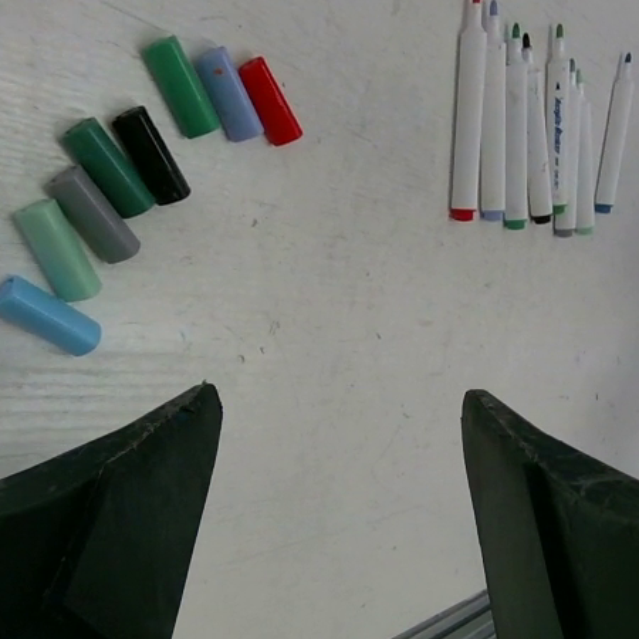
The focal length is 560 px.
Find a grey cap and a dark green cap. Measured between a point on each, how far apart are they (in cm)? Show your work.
Grey cap: pixel (94, 213), depth ≈ 17.0 cm
Dark green cap: pixel (110, 166), depth ≈ 16.9 cm
Difference across the image ≈ 1.5 cm
Depth difference = 17.0 - 16.9 = 0.1 cm
Total distance = √(difference across the image² + depth difference²) = √(1.5² + 0.1²) = 1.5 cm
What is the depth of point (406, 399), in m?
0.315
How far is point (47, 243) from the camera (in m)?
0.164
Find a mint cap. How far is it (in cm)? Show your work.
Location: (56, 249)
Opposite edges: (31, 203), (87, 299)
Size in the image = √((87 - 31)² + (299 - 203)²) = 111 px
Actual size ≈ 3.2 cm
Depth = focal length × actual size / size in the image = 560 × 3.2 / 111 = 16.1 cm
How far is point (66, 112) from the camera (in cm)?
16.6
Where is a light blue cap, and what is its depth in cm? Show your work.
Location: (41, 314)
Opposite edges: (36, 335), (57, 298)
Size in the image = √((57 - 36)² + (335 - 298)²) = 43 px
Actual size ≈ 1.3 cm
Depth = focal length × actual size / size in the image = 560 × 1.3 / 43 = 16.9 cm
